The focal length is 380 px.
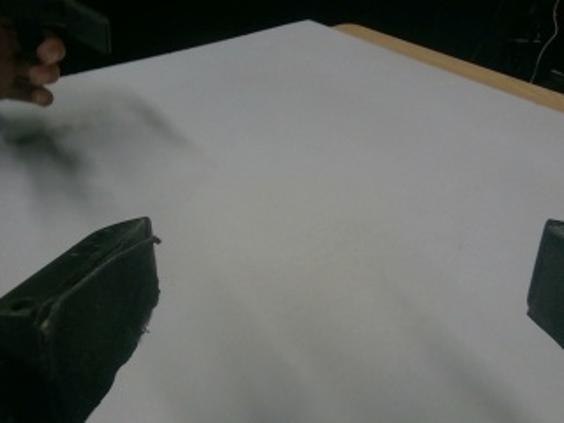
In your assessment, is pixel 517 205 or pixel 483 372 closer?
pixel 483 372

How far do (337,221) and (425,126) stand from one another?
0.169 meters

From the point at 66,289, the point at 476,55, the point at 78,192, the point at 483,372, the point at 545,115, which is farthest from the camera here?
the point at 476,55

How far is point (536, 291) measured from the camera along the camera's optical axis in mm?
82

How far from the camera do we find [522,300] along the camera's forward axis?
0.724ft

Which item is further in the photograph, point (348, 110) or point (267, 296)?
point (348, 110)

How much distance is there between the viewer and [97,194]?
1.024ft

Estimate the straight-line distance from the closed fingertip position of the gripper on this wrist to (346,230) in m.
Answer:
0.163

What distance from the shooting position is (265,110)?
41.0 centimetres

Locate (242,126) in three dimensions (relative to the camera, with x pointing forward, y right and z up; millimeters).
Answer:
(386, -39, 86)

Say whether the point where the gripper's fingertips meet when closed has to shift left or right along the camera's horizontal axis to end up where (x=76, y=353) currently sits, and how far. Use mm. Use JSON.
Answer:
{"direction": "left", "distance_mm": 47}

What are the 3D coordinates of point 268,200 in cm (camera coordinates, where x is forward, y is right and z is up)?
(30.0, -1.0, 0.9)

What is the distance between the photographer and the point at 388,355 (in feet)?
0.658

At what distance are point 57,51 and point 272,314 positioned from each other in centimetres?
27.3

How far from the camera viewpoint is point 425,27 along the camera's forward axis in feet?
4.877

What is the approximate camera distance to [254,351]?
20.6 cm

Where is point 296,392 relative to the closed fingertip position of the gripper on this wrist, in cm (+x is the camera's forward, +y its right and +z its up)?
(7.7, -0.7, -8.3)

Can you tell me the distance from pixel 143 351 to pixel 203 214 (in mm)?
110

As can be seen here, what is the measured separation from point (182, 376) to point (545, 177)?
31.4cm

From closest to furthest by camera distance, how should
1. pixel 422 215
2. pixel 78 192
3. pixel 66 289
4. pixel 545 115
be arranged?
pixel 66 289
pixel 422 215
pixel 78 192
pixel 545 115

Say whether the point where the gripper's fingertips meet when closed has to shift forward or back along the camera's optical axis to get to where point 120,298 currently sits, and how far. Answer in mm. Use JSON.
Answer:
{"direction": "back", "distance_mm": 39}

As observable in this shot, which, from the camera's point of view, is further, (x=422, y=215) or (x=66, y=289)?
(x=422, y=215)

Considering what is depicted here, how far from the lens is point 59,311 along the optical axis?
5.8cm

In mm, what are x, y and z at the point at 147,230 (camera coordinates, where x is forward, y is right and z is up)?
(85, -29, -4)

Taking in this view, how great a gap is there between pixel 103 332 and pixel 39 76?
32.9 cm

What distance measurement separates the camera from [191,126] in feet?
1.276

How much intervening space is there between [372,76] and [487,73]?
0.182 metres
